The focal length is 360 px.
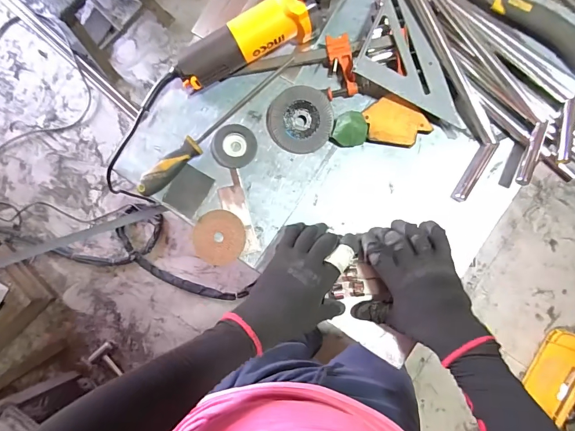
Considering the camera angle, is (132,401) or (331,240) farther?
(331,240)

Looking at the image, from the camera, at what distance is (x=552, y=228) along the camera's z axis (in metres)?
1.388

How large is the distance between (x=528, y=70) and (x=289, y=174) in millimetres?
392

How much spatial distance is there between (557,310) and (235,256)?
1.420 m

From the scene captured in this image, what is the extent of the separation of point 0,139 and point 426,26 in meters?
1.794

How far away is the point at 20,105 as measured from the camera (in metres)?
1.637

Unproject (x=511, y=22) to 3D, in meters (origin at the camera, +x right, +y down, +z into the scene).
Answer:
(0.344, -0.291, 0.562)

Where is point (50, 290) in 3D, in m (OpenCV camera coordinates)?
(-0.958, 0.314, 1.494)

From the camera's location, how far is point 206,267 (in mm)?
1461

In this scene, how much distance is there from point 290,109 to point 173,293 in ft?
3.690

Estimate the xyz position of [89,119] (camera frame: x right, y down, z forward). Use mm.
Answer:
(-816, -387, 1588)

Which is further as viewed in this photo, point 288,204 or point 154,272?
point 154,272

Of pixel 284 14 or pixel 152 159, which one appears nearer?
pixel 284 14

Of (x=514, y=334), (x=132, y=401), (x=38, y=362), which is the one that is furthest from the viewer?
(x=38, y=362)

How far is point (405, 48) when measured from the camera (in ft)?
1.752

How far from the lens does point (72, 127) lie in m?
1.593

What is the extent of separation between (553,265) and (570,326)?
251 mm

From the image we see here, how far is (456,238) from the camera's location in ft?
1.753

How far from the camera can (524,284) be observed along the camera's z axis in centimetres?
136.8

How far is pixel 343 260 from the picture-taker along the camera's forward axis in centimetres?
48.0

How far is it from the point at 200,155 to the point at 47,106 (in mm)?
1402

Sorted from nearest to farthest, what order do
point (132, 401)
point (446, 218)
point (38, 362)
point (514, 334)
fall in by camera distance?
point (132, 401)
point (446, 218)
point (514, 334)
point (38, 362)

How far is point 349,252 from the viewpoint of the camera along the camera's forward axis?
49.1 cm
